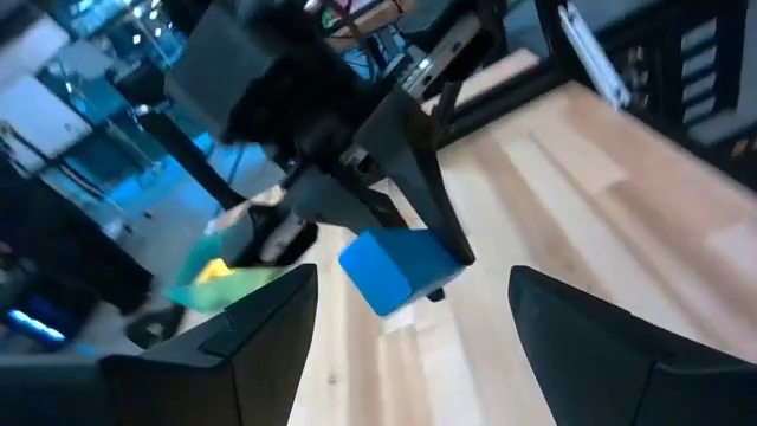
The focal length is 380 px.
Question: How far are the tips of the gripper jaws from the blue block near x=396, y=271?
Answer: Approx. 7 mm

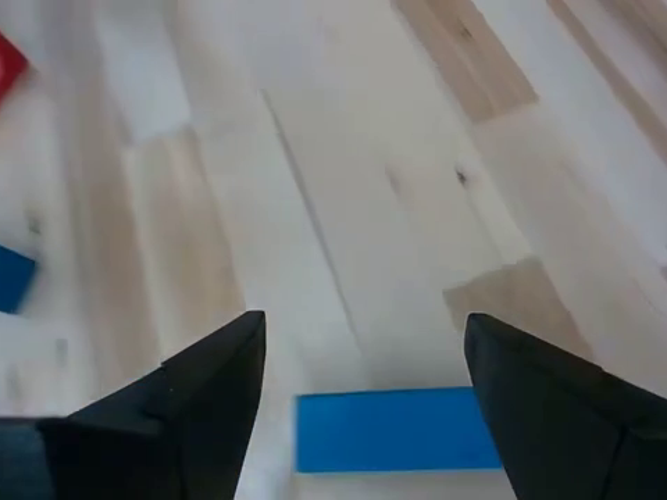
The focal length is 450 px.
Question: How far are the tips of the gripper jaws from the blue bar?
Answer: Approx. 82 mm

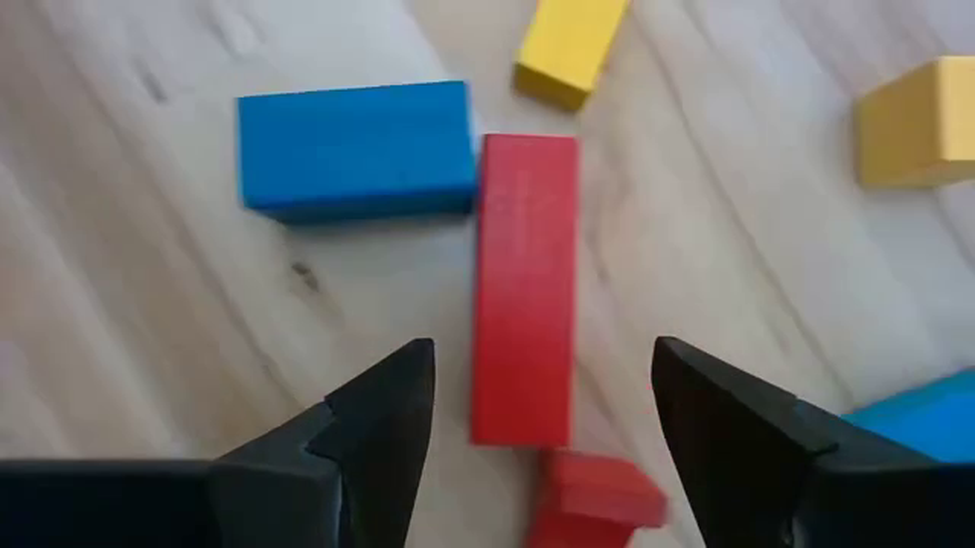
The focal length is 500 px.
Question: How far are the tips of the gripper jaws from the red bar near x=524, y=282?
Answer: Approx. 37 mm

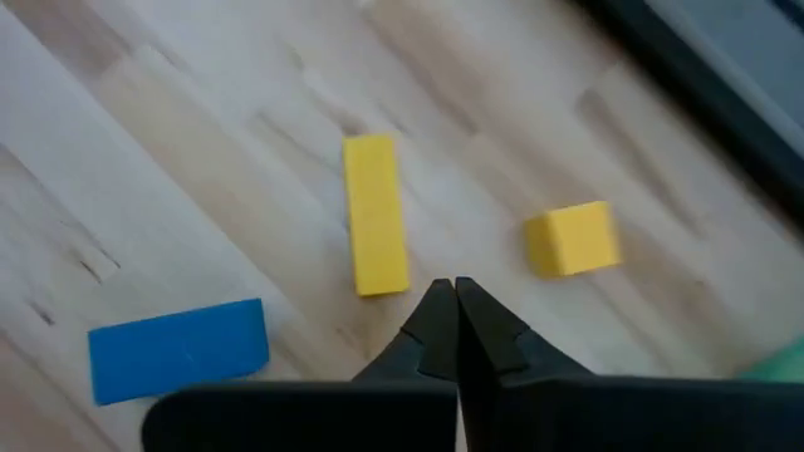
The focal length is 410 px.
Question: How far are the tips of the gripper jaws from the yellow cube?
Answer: Approx. 99 mm

